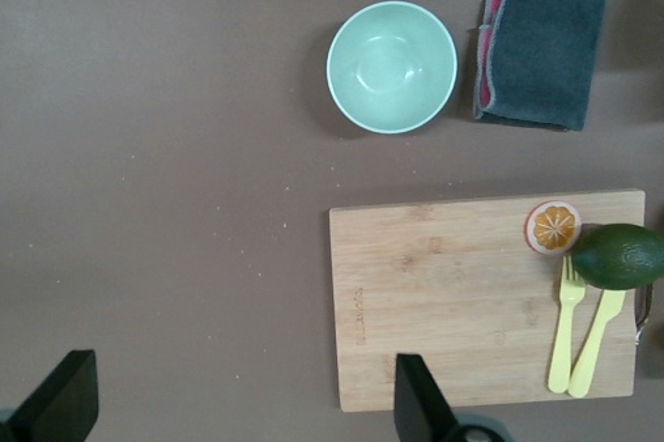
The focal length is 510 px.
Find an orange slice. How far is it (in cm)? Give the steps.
Location: (552, 225)
Endpoints: (526, 228), (581, 228)
Apparent size = 581 - 526 = 55 px
Actual size ~ 5.7 cm
Distance from the camera = focal length * actual size / apparent size = 510 * 5.7 / 55 = 52.9 cm
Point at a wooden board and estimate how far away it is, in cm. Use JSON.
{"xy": [442, 283], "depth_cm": 54.5}
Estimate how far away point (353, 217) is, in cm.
53.5
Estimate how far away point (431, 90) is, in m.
0.48
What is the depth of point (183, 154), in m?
0.54
